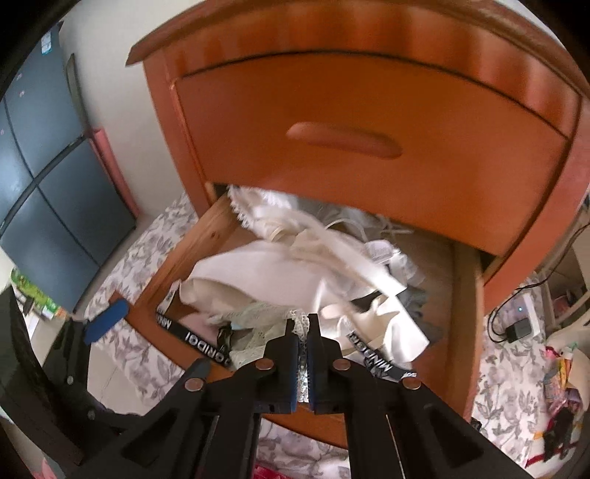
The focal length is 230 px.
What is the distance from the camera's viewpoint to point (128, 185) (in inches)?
49.39

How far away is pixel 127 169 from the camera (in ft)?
3.60

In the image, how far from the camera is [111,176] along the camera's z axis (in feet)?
3.57

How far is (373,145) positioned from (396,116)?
3.4cm

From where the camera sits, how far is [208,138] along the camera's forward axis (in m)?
0.22

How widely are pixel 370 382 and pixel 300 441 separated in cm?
35.6

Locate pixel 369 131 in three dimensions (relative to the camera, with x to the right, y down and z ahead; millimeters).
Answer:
(56, -101, 153)

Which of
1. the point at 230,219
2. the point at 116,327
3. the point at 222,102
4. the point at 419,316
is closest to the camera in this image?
the point at 222,102

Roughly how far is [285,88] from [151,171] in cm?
126.5

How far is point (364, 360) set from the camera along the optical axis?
165mm

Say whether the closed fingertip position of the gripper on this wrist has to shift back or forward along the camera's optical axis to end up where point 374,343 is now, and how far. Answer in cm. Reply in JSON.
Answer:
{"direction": "forward", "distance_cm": 3.9}

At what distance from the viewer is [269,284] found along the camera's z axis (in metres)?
0.21

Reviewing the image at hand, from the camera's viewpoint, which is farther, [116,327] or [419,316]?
[116,327]

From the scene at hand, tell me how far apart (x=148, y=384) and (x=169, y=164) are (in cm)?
100.4

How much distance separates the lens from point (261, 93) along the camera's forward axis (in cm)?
15.9

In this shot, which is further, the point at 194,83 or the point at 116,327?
the point at 116,327

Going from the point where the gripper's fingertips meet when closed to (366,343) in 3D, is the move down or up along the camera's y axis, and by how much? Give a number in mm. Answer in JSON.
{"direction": "down", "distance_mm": 33}

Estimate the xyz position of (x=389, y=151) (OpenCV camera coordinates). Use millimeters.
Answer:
(74, -87, 159)

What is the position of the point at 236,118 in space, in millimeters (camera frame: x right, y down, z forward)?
(-62, -140, 189)

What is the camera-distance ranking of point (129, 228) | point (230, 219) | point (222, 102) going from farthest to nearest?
point (129, 228) > point (230, 219) > point (222, 102)

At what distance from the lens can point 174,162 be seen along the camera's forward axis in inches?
10.54

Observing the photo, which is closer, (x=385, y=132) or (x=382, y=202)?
(x=385, y=132)

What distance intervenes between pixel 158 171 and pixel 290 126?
118.9cm

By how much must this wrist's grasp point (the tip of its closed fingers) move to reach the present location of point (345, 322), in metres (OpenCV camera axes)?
(0.038, 0.016, 0.049)

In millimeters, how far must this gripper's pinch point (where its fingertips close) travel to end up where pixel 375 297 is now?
85

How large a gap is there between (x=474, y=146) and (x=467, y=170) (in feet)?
0.07

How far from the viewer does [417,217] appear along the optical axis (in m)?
0.19
